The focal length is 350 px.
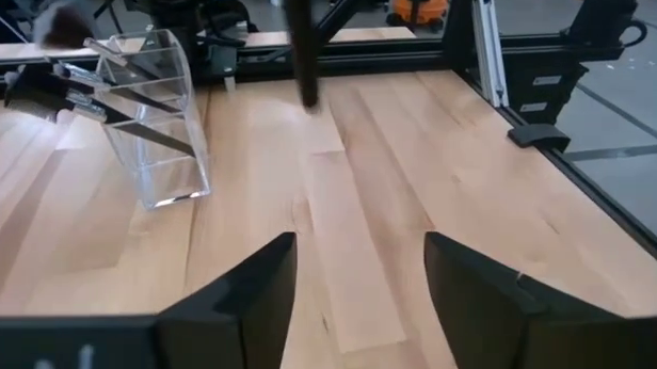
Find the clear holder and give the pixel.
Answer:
(159,113)

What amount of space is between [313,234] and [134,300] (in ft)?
0.409

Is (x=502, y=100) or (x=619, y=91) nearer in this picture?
(x=502, y=100)

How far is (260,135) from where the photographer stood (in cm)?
35.6

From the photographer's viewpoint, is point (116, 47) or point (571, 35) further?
point (571, 35)

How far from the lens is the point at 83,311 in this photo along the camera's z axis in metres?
0.211

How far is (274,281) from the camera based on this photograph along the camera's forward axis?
0.078 meters

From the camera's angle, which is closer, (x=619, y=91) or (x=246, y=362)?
(x=246, y=362)

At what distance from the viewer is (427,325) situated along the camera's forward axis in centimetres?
20.9

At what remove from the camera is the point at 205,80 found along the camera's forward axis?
425mm

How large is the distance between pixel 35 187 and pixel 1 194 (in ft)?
0.077

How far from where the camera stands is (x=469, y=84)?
1.491 ft

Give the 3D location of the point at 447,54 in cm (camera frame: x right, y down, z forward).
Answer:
(16.5, -17.9, 47.7)

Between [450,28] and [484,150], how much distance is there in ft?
0.683

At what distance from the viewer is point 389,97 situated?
1.390 ft

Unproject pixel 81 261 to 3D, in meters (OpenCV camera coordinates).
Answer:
(-0.171, 0.054, 0.237)

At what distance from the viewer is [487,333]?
70mm

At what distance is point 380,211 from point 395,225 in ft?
0.060
